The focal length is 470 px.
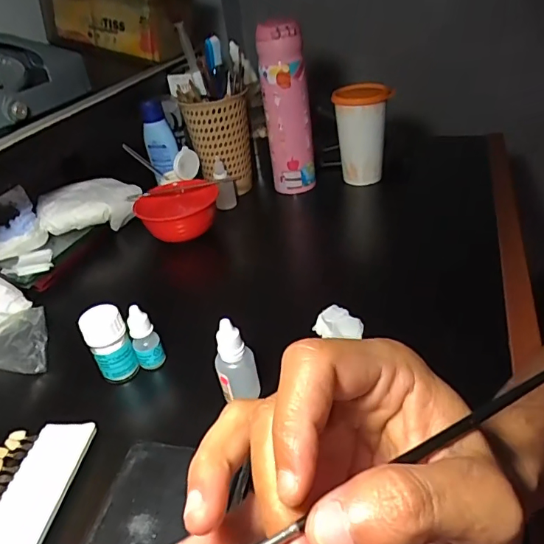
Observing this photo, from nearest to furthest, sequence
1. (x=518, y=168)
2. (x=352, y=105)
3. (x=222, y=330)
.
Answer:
1. (x=222, y=330)
2. (x=352, y=105)
3. (x=518, y=168)

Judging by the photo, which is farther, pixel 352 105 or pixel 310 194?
pixel 310 194

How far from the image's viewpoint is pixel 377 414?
181mm

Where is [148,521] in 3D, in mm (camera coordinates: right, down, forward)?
(-78, 157, 296)

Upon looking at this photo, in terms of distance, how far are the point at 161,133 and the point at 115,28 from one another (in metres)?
0.166

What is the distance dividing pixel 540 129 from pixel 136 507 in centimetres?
101.6

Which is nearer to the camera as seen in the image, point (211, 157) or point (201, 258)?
point (211, 157)

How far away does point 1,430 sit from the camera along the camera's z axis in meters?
0.488

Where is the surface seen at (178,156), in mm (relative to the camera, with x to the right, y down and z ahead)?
(-128, -157, 641)

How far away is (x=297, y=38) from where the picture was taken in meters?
0.555

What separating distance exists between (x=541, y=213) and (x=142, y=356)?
3.885 ft

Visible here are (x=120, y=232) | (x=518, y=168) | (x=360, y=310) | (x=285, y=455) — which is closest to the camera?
(x=285, y=455)

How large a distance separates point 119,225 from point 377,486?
574 mm

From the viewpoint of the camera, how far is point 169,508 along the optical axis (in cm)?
30.2

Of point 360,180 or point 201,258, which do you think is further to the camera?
point 201,258

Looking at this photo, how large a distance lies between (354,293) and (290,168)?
0.839ft

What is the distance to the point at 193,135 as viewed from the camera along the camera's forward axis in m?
0.646

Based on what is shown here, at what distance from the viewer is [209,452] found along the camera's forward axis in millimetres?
169

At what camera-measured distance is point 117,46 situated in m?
0.683

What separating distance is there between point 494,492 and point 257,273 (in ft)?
2.134

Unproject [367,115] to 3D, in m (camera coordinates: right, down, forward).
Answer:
(0.124, -0.204, 0.613)

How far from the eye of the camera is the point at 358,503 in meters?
0.141

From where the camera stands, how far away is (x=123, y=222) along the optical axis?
658 mm
